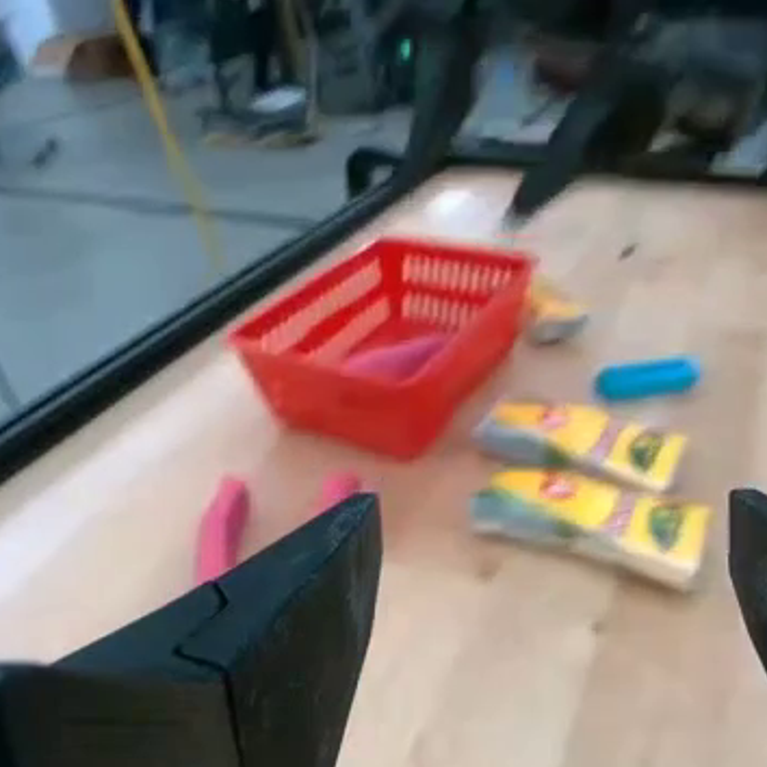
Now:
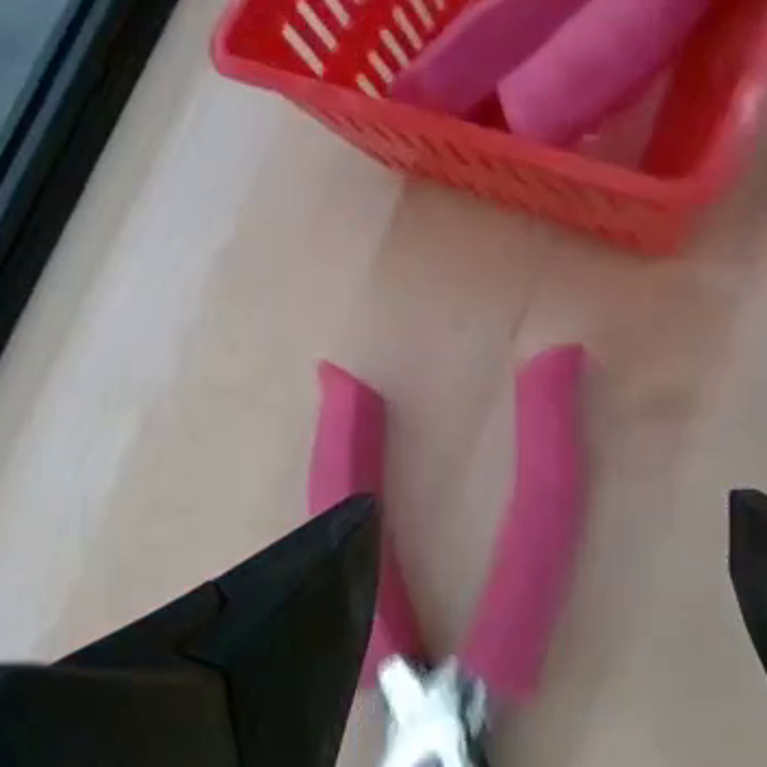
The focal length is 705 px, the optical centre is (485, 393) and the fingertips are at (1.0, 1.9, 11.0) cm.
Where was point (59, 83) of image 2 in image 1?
[123, 358]
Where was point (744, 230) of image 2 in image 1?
[448, 456]
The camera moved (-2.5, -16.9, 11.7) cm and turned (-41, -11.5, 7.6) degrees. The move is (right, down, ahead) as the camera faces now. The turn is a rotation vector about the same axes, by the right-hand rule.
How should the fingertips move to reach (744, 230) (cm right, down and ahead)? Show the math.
Same point in image 1: (448, 456)
Lens distortion: small
Corrected for the turn = (448, 456) rotated by (41, 11.5, -7.6) degrees = (575, -126)
Parallax in y = -126 - 230 = -356 px
Pixels from centre = -126 - 393 = -519 px
Depth = (focal length × move down - pixels from centre × move ahead) / parallax = (705 × (-16.9) - (-519) × 11.7) / (-356) = (-11914.5 - (-6072.3)) / (-356) = -5842.2 / (-356) = 16.4 cm
Right of the camera = (x - centre x) × depth / focal length = (744 - 485) × 16.4 / 705 = 6.0 cm
Down from the camera = (y - centre y) × depth / focal length = (230 - 393) × 16.4 / 705 = -3.8 cm
Offset = (right, down, depth) - fingertips = (6.0, -3.8, 16.4) - (1.0, 1.9, 11.0) = (5.0, -5.7, 5.4) cm
Would the fingertips close on that exact spot? no
